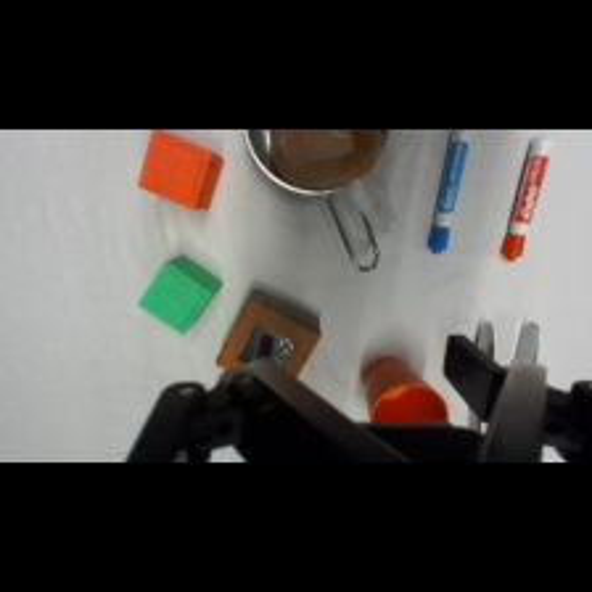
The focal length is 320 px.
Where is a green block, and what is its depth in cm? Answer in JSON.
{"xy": [181, 294], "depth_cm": 32.3}
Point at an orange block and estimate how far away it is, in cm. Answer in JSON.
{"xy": [181, 170], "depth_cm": 29.7}
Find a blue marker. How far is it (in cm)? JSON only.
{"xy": [447, 196], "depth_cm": 33.7}
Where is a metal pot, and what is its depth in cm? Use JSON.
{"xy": [318, 157], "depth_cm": 27.9}
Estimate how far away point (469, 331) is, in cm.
39.1
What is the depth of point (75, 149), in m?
0.336
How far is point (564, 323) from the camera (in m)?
0.390
